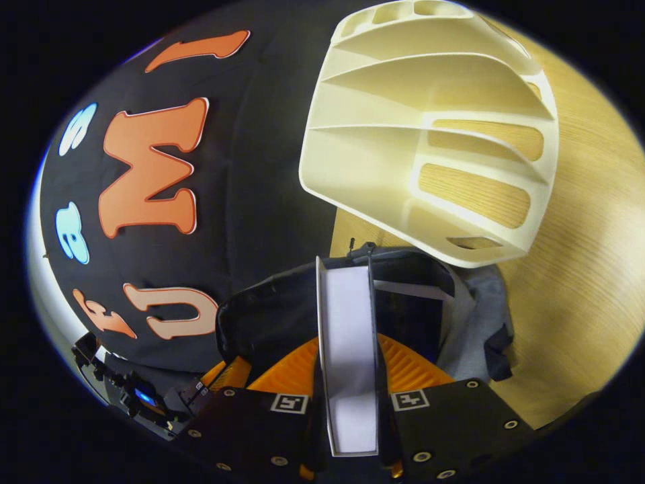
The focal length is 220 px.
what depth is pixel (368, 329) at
It's about 11.6 cm away.

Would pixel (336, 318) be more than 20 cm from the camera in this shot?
no

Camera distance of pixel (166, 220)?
About 40.7 cm.

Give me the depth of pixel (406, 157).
Maybe 28.2 cm.

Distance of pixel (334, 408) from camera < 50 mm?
no

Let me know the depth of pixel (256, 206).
Somewhere near 50.9 cm.

